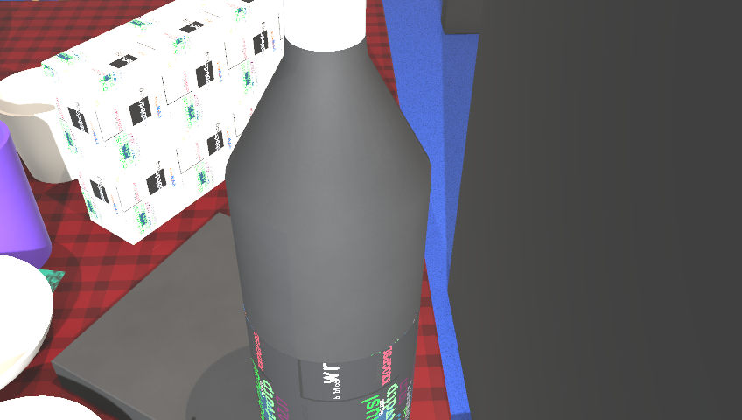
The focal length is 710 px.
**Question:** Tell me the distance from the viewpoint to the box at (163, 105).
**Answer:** Approximately 56.8 centimeters

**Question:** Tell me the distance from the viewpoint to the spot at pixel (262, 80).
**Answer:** Approximately 66.1 centimeters

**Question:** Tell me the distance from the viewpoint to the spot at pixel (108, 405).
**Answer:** Approximately 46.9 centimeters

